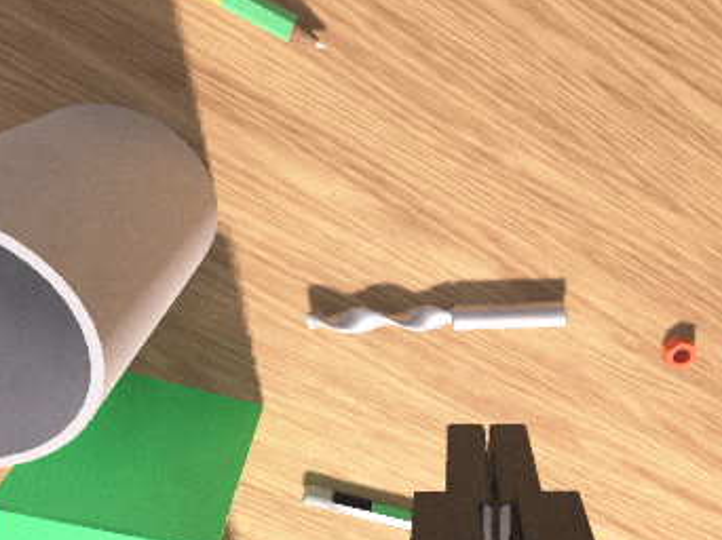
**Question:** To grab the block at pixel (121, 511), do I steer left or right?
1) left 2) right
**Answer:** 1)

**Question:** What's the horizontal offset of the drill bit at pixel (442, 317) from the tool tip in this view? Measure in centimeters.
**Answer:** left 1.2 cm

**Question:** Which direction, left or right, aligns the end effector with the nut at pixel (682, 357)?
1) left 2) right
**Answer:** 2)

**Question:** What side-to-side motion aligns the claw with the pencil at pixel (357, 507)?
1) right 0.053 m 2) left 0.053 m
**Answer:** 2)

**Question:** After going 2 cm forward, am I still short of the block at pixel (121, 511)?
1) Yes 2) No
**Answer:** 1)

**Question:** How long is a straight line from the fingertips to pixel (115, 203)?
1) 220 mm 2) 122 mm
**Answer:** 2)

